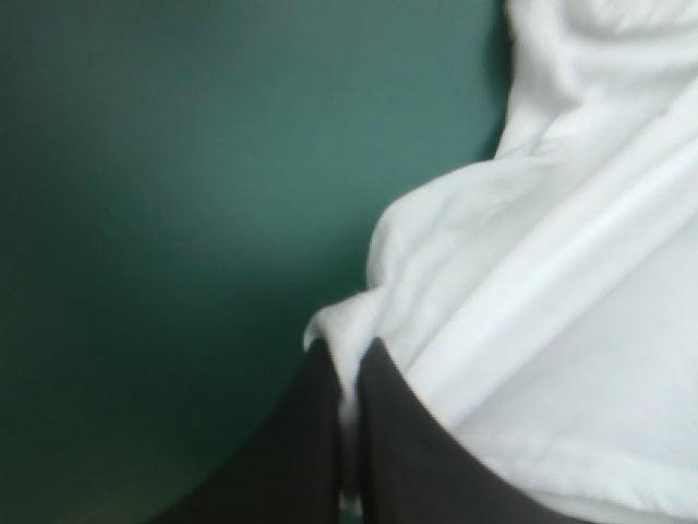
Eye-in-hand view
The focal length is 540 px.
Find the real distance, not the image one, between the surface at column 309, row 416 and the surface at column 314, row 427.
0.3 centimeters
What's the camera's distance to the surface at column 168, row 353?
a. 34.4 centimeters
b. 17.0 centimeters
c. 12.0 centimeters
d. 24.2 centimeters
d.
Give me the depth of the surface at column 139, row 233.
a. 24.5 centimeters
b. 15.1 centimeters
a.
please estimate depth for the surface at column 309, row 416
a. 77.7 centimeters
b. 8.4 centimeters
c. 17.6 centimeters
d. 37.0 centimeters
b.
In three-dimensional space, how far apart are the surface at column 41, row 171 and the surface at column 168, row 353?
a. 5.0 centimeters
b. 9.7 centimeters
b.
If I'm looking through this camera, how far away is the surface at column 314, row 427?
a. 25.7 centimeters
b. 14.4 centimeters
c. 8.1 centimeters
c.
What's the camera depth reading for the surface at column 24, row 332?
a. 10.9 centimeters
b. 51.0 centimeters
c. 23.6 centimeters
c.
